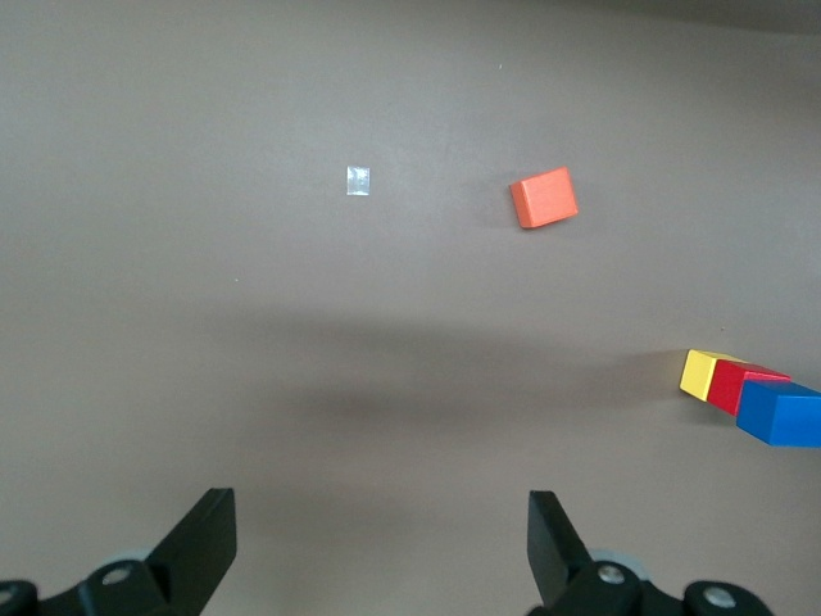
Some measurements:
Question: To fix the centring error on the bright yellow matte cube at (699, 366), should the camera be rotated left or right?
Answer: right

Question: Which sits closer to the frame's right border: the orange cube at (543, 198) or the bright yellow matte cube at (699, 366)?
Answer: the bright yellow matte cube

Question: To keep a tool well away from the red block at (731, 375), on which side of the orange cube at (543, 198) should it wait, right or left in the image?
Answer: left

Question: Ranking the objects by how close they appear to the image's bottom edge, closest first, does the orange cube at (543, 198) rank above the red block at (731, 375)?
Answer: no

